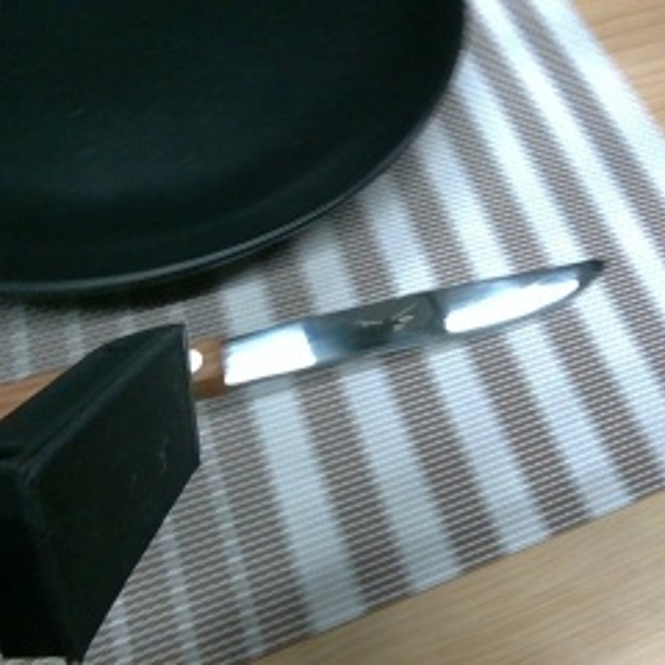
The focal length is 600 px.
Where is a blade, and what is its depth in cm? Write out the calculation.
Location: (408, 322)
Opposite edges: (226, 360), (587, 284)
Size in the image = sqrt((587 - 226)^2 + (360 - 284)^2) = 369 px
Real size: about 9.9 cm
Depth = focal length * real size / size in the image = 600 * 9.9 / 369 = 16.1 cm
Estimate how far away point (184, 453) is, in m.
0.089
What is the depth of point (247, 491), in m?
0.140
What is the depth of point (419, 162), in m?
0.187
